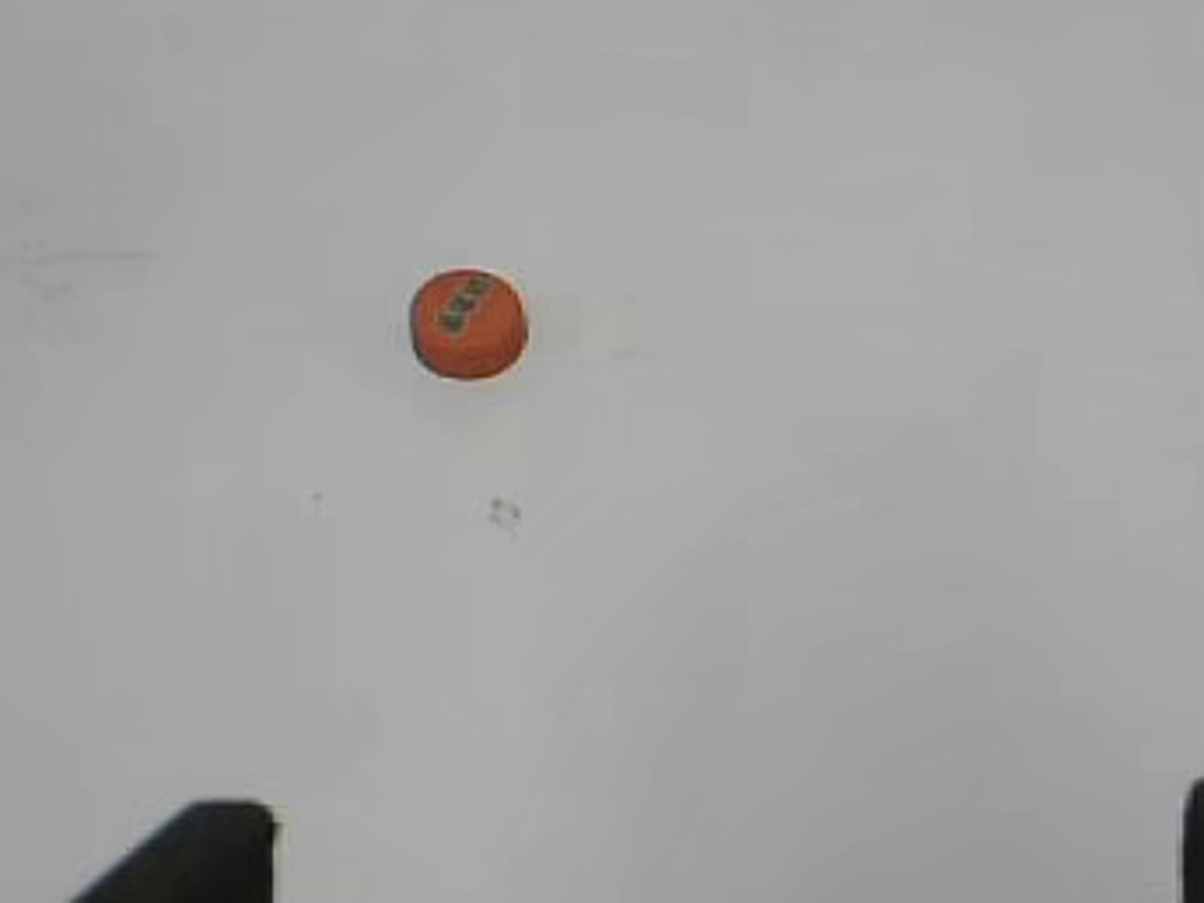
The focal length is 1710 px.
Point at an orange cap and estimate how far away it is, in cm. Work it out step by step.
Location: (474, 330)
Opposite edges: (411, 323), (526, 323)
Span in pixels = 526 - 411 = 115 px
True span ≈ 2.8 cm
Depth = focal length · true span / span in pixels = 1710 · 2.8 / 115 = 41.6 cm
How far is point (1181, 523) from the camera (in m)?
0.42
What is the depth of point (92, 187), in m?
0.47
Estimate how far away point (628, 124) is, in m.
0.49
